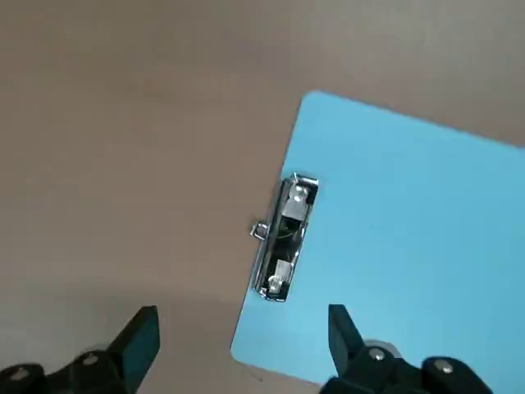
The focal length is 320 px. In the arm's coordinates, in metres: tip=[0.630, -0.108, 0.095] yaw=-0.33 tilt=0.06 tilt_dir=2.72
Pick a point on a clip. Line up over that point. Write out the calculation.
Clip: pixel (283, 237)
Going straight down, the gripper lands at: (259, 256)
Offset right in the image ≈ 0.018 m
Offset up in the image ≈ 0.016 m
Image right, in the arm's axes = (cos(yaw), sin(yaw)) = (cos(-0.33), sin(-0.33)) = (0.946, -0.324)
Image up, in the arm's axes = (-sin(yaw), cos(yaw)) = (0.324, 0.946)
Move = offset right × image right + offset up × image up = 0.018 × (0.946, -0.324) + 0.016 × (0.324, 0.946) = (0.022, 0.009) m
Goal = tip + move = (0.630, -0.108) + (0.022, 0.009) = (0.652, -0.099) m
Distance to move = √(0.022² + 0.009²) = 0.024 m
Lined up already (within 0.02 m)? 0.024 ≥ 0.02, so no
